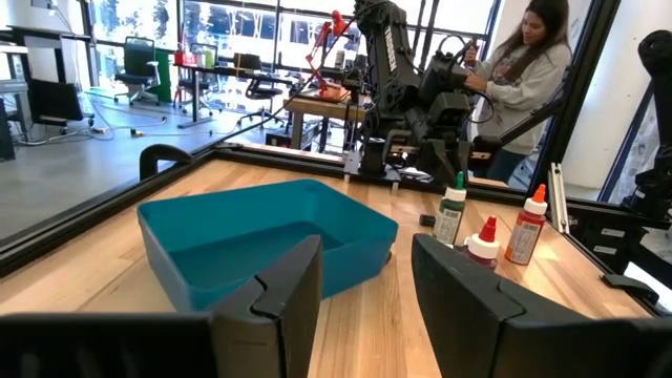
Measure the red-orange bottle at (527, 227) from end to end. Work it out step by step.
True size ~ 11.7 cm
Edges: (514, 262), (544, 186)
Size in the image = sqrt((544 - 514)**2 + (262 - 186)**2) = 82 px
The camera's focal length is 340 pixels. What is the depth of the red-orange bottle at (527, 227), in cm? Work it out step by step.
Distance from the camera = focal length * true size / size in the image = 340 * 11.7 / 82 = 48.5 cm
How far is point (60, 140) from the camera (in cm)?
330.5
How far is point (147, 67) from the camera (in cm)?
425.7
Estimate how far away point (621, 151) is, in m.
2.535
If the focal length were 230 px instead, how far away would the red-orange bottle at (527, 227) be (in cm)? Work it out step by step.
Distance from the camera = focal length * true size / size in the image = 230 * 11.7 / 82 = 32.8 cm
